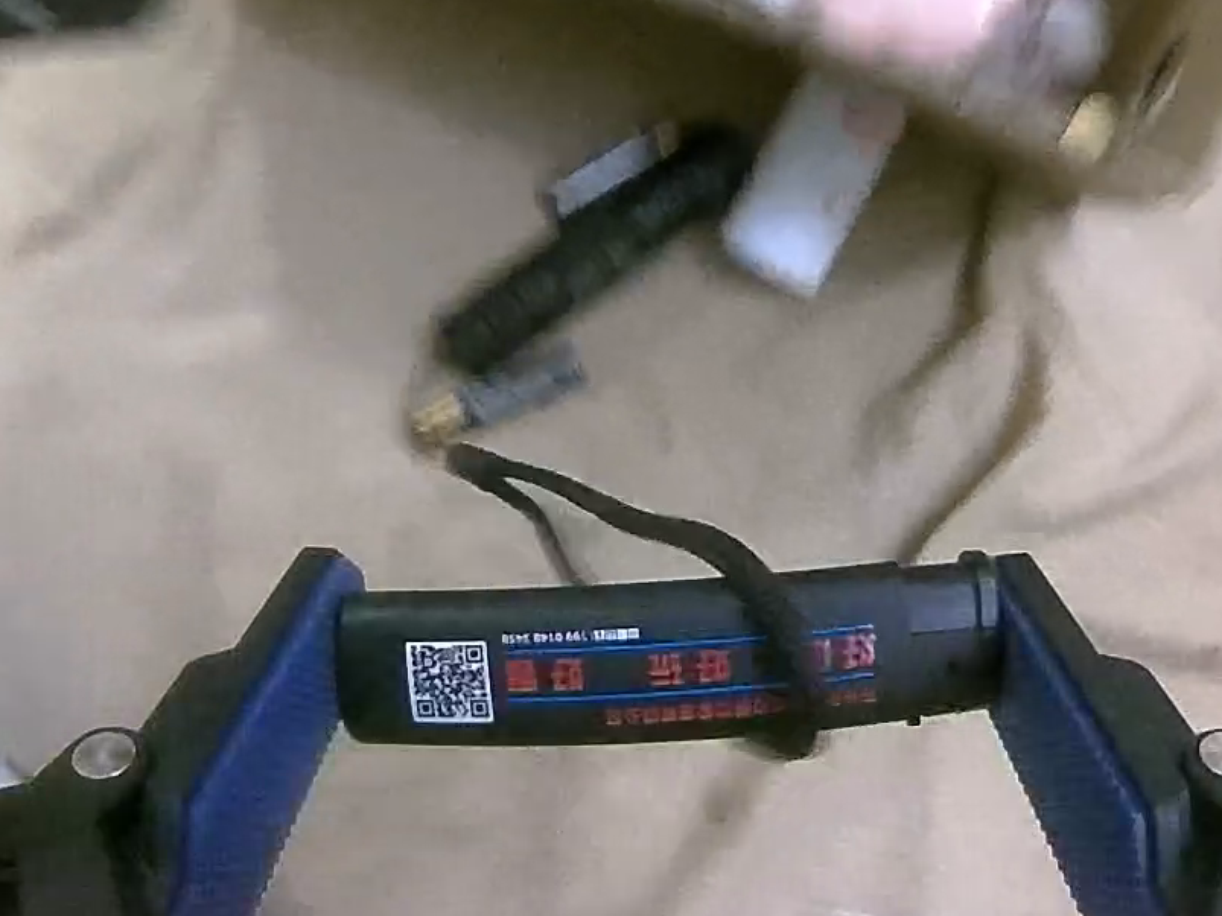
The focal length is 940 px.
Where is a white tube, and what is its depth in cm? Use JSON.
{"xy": [817, 181], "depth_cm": 22.0}
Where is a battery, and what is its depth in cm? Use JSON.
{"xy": [513, 397], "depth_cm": 22.7}
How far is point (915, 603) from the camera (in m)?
0.10
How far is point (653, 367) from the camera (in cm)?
22.8
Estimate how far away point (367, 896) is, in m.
0.20
